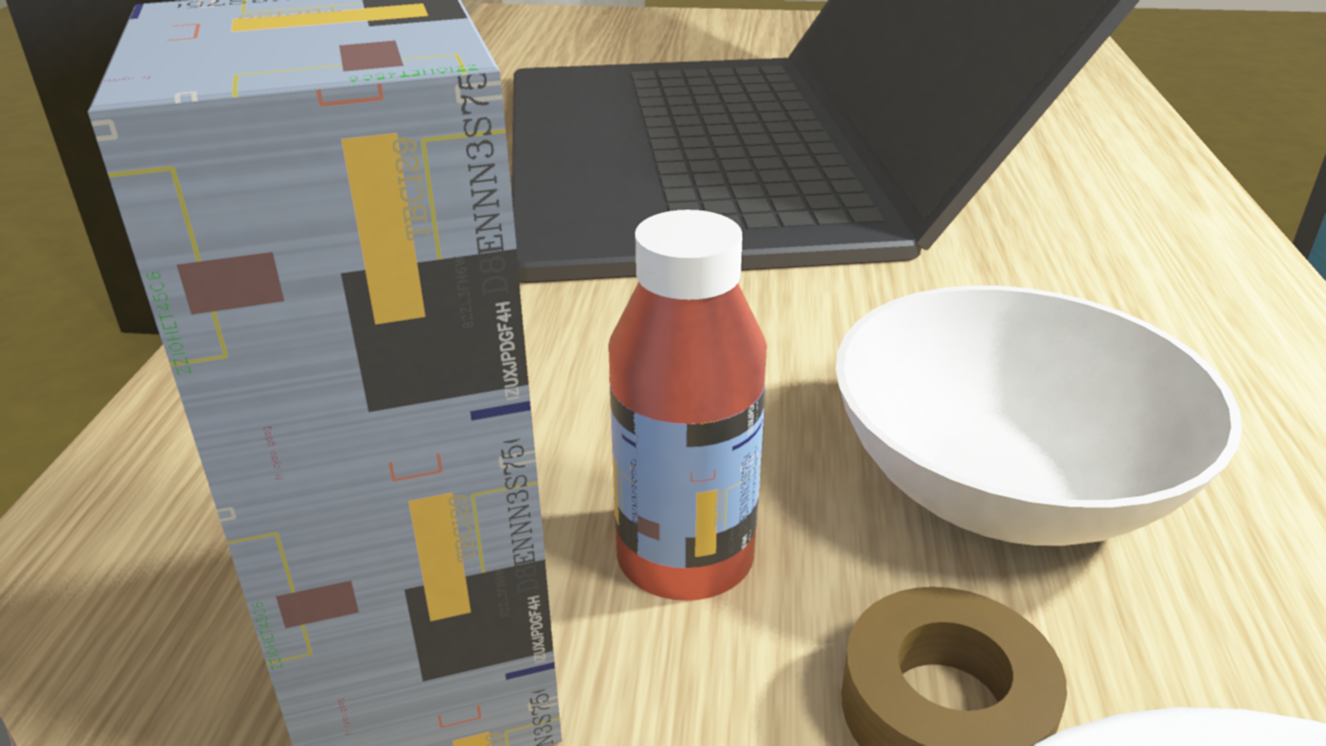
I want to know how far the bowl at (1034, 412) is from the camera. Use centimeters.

41.6 centimeters.

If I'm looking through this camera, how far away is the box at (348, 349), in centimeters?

21.0 centimeters.

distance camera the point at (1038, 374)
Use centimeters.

42.0 centimeters.

